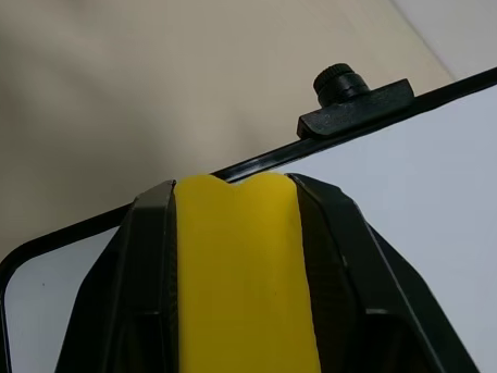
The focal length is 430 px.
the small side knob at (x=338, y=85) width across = 1.3 centimetres
